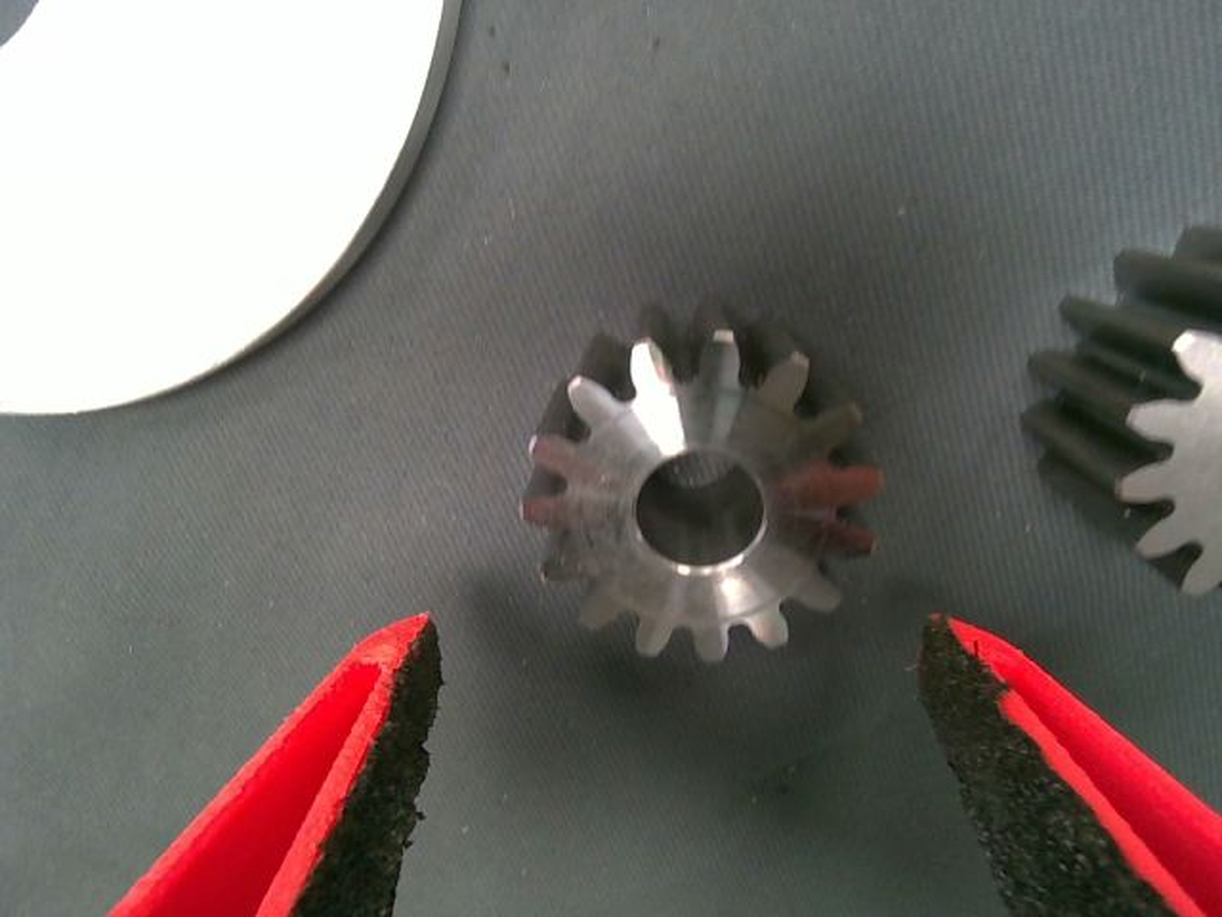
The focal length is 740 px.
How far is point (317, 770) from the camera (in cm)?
7.3
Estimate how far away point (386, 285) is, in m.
0.101
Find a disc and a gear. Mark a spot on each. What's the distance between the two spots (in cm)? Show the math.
Disc: pixel (205, 153), depth ≈ 9.2 cm
Gear: pixel (697, 497), depth ≈ 10.4 cm
Difference across the image ≈ 7.7 cm
Depth difference = 10.4 - 9.2 = 1.2 cm
Distance = √(difference across the image² + depth difference²) = √(7.7² + 1.2²) = 7.8 cm
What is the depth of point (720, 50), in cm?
9.0
